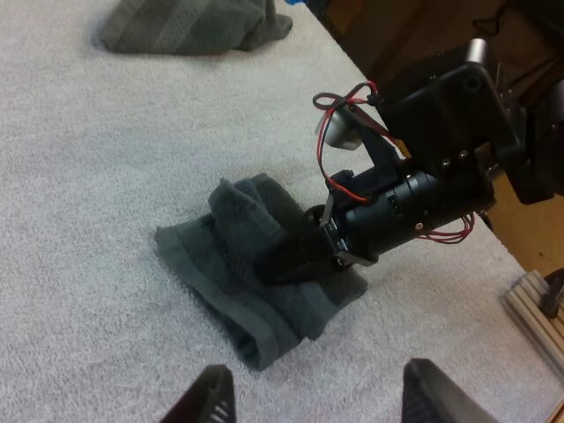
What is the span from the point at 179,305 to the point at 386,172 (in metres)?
0.17

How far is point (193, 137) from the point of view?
498mm

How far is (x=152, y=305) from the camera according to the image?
377 millimetres

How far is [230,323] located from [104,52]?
0.909 ft

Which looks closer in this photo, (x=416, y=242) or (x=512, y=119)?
(x=512, y=119)

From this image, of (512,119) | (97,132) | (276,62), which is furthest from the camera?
(276,62)

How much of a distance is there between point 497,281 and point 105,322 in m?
0.43

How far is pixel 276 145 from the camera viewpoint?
0.55m

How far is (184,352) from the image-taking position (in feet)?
1.21

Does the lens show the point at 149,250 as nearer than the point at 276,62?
Yes

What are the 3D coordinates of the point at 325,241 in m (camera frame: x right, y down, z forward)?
(0.022, 0.014, 0.364)

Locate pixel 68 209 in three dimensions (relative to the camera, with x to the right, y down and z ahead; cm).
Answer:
(-16.3, -0.8, 39.2)

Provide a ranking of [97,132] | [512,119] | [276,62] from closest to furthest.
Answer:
1. [512,119]
2. [97,132]
3. [276,62]

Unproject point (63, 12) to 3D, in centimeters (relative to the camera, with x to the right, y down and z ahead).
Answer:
(-21.0, -19.0, 49.4)

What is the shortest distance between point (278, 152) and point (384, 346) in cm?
21.7

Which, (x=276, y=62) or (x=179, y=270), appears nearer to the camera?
(x=179, y=270)

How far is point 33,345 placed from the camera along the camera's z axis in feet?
1.08

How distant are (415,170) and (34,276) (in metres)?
0.26

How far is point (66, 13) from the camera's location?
0.50 metres

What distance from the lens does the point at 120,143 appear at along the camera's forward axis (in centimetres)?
44.8

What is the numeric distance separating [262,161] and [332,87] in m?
0.19

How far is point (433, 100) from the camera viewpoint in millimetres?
315

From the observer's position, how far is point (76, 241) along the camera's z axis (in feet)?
1.25
